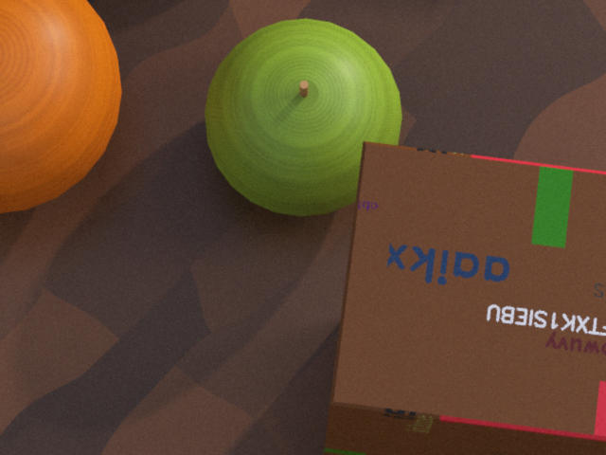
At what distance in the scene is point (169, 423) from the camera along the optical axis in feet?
2.666

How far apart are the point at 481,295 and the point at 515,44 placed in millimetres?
262

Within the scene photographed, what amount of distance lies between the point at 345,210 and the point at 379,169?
0.232 m

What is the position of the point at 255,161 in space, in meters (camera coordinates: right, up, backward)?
(-0.014, 0.020, -0.782)

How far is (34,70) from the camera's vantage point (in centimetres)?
76.5

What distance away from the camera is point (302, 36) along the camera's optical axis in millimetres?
786

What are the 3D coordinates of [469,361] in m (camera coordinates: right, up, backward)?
(0.038, -0.030, -0.587)

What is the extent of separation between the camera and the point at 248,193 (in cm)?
79.5

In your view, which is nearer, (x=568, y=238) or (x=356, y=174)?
(x=568, y=238)

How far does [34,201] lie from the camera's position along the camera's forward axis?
0.789 meters

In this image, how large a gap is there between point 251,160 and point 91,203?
70mm

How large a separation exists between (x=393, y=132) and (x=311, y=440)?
10.1 centimetres

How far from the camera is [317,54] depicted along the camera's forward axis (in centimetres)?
78.2

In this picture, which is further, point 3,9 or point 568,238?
point 3,9

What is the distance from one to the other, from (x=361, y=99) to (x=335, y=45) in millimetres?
19

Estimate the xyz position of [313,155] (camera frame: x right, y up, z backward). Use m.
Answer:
(0.003, 0.021, -0.778)

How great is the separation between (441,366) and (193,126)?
264mm

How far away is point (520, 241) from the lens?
0.593 m

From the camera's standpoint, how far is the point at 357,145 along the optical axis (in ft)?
2.564

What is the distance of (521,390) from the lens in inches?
23.04
